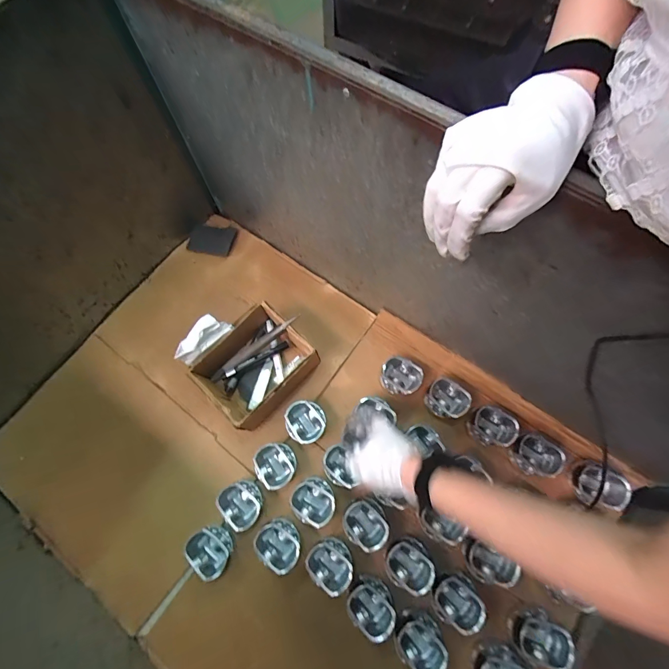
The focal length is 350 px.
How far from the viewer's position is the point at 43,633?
0.498 metres

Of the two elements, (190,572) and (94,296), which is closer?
(190,572)

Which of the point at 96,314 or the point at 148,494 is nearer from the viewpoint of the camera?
the point at 148,494

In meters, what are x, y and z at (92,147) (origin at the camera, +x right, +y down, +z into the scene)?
(-0.386, -0.297, 0.559)

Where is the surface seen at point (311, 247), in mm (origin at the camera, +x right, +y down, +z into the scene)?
(-44, -171, 689)

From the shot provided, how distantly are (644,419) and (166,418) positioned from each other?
769 millimetres

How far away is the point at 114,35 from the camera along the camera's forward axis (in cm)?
45.9

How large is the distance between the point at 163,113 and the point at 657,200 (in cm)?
66.9

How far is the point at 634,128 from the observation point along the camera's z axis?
0.228m

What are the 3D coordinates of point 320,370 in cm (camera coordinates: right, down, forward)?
(-2.9, 7.3, 72.1)

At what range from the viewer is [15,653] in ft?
1.508

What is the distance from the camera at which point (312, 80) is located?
1.214ft

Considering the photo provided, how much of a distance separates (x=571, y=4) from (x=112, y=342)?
0.835m

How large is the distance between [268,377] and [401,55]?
95.9cm

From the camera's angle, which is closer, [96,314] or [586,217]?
[586,217]

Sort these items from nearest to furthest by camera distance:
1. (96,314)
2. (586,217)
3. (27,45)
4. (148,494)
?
1. (586,217)
2. (27,45)
3. (148,494)
4. (96,314)

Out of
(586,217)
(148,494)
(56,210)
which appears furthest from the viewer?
(148,494)

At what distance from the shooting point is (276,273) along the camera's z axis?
0.795 m

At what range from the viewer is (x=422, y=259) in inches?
19.45

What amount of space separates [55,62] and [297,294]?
50.1cm

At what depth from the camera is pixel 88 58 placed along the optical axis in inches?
18.39

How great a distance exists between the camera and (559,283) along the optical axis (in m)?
0.379

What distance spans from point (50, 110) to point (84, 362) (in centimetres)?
43.4
